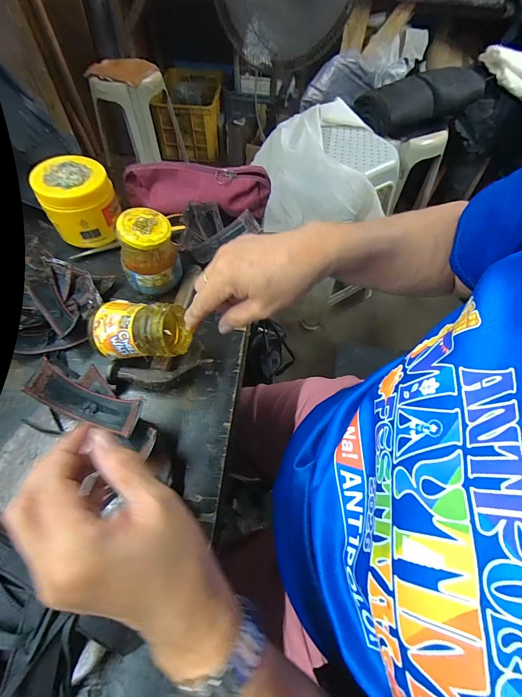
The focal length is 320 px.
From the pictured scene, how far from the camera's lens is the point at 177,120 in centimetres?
173.1

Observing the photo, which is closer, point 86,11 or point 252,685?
point 252,685

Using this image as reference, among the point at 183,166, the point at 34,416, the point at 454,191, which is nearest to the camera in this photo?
the point at 34,416

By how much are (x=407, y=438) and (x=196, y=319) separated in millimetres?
200

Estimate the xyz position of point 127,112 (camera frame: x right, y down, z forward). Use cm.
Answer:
(-56.9, -100.8, 135.3)

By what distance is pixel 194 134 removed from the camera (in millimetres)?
1822

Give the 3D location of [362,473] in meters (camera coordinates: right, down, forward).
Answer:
(0.080, 0.099, 0.250)

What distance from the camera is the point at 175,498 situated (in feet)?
0.635

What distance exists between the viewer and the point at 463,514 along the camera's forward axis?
0.525 feet

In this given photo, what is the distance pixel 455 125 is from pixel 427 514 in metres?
1.515

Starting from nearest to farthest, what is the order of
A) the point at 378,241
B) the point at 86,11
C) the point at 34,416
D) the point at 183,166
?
the point at 378,241 → the point at 34,416 → the point at 183,166 → the point at 86,11

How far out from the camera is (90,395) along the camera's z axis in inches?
12.92

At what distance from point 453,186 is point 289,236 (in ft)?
5.438

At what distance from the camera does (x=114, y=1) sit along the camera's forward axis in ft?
5.001

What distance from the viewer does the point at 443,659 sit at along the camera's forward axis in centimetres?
14.9

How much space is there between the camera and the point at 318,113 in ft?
2.985

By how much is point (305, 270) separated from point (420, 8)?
64.57 inches

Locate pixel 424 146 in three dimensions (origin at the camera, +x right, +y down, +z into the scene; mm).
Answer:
(538, -664, 1046)

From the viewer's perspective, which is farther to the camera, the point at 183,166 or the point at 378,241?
the point at 183,166

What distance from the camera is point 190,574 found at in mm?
173

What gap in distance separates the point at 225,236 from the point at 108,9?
2.031 metres

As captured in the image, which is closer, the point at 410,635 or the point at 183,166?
the point at 410,635

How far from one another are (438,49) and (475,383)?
6.048 feet
